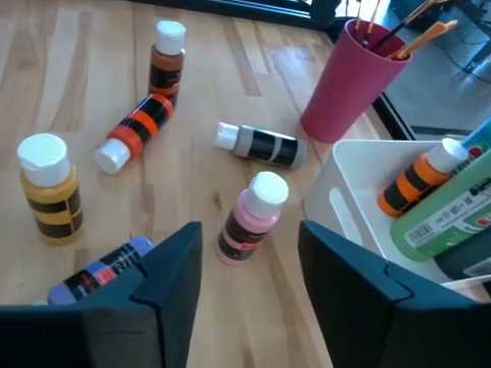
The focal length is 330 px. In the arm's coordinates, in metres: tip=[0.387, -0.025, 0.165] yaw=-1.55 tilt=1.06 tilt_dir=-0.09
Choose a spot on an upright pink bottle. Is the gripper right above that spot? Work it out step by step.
Upright pink bottle: pixel (249, 221)
Where the gripper would land: (192, 355)
Error right in the image ~ 0.027 m
Error up in the image ~ 0.074 m
Image right, in the arm's axes = (cos(yaw), sin(yaw)) = (cos(-1.55), sin(-1.55)) = (0.021, -1.000)
Image up, in the arm's axes = (-sin(yaw), cos(yaw)) = (1.000, 0.021)
Move = error right * image right + error up * image up = 0.027 * (0.021, -1.000) + 0.074 * (1.000, 0.021) = (0.075, -0.025) m
Target = tip + move = (0.387, -0.025) + (0.075, -0.025) = (0.462, -0.050) m
Length of the move = sqrt(0.075**2 + (-0.025)**2) = 0.079 m
Lined up (within 0.02 m)? 0.079 >= 0.02, so no
